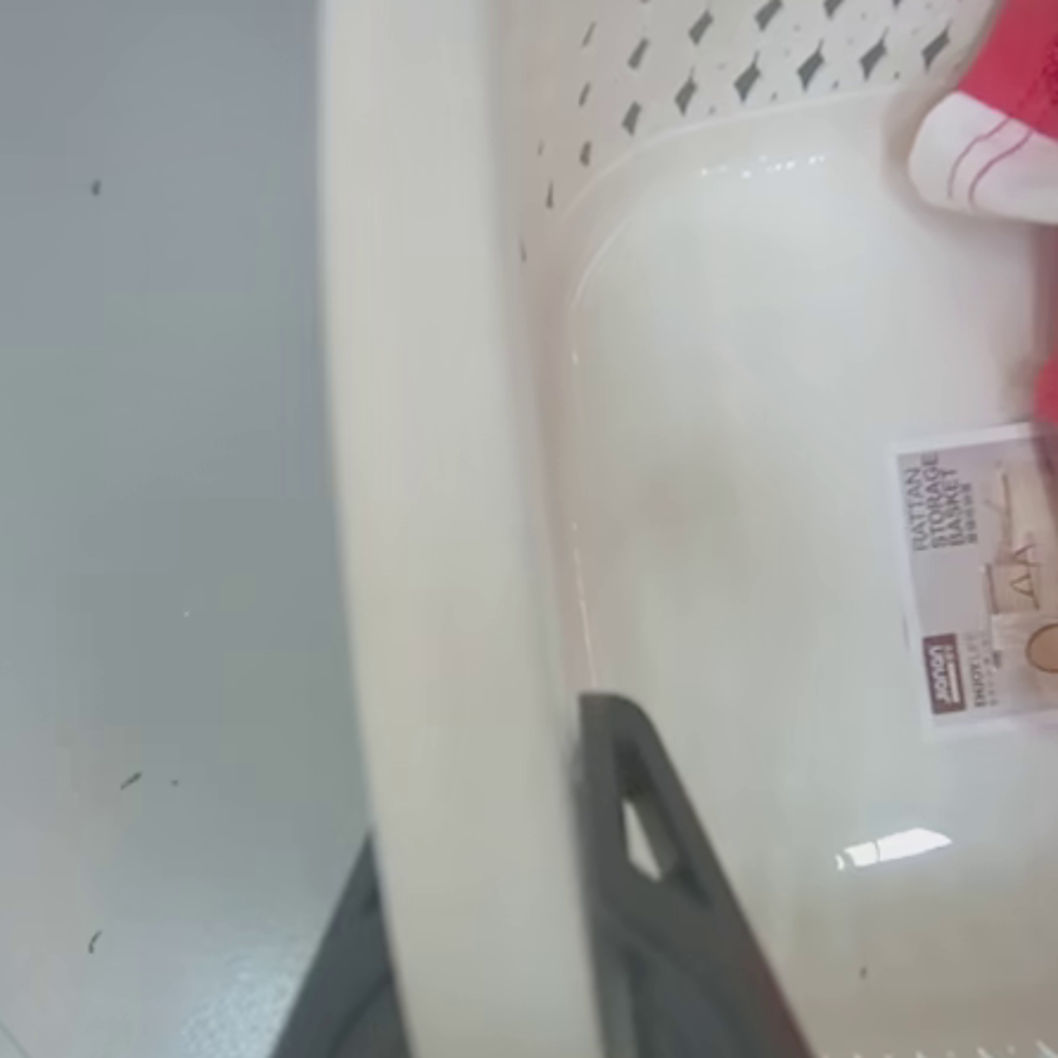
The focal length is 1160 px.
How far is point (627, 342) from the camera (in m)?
0.22
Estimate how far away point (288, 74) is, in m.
0.22
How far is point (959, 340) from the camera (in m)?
0.23
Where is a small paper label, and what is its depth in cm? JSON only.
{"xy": [1040, 608], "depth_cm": 22.7}
